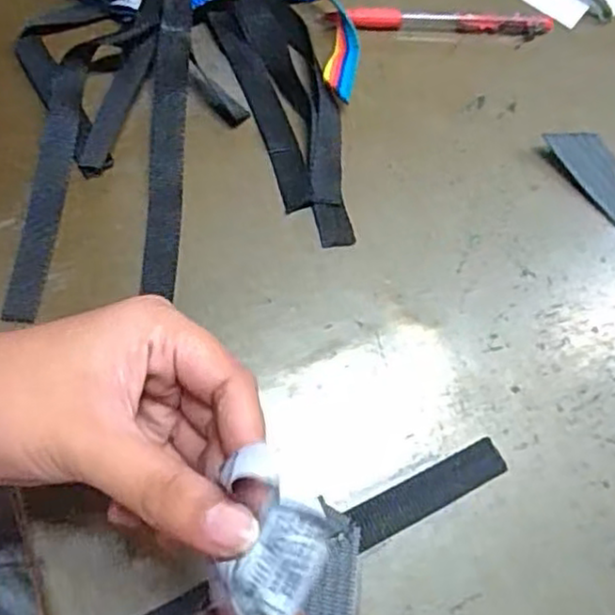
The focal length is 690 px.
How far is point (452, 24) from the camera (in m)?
0.398
